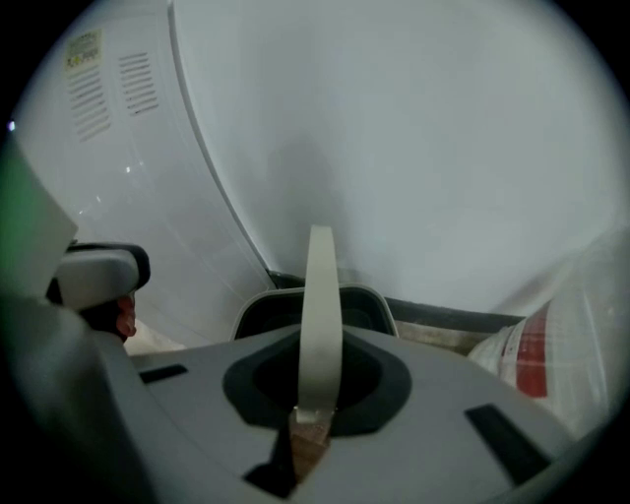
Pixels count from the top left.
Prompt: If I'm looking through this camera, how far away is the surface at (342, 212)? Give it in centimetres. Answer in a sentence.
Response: The estimated depth of the surface at (342, 212) from the camera is 21.4 centimetres.

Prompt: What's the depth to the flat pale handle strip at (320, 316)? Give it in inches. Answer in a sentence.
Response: The z-distance from the camera to the flat pale handle strip at (320, 316) is 3.7 inches.

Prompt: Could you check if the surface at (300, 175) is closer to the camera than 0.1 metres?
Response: No.

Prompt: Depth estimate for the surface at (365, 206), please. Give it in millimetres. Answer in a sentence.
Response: From where the picture was taken, the surface at (365, 206) is about 192 millimetres away.

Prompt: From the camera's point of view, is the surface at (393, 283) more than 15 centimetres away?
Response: Yes.

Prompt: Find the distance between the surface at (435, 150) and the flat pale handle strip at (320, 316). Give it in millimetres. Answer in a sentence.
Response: The flat pale handle strip at (320, 316) lies at a distance from the surface at (435, 150) of about 190 millimetres.

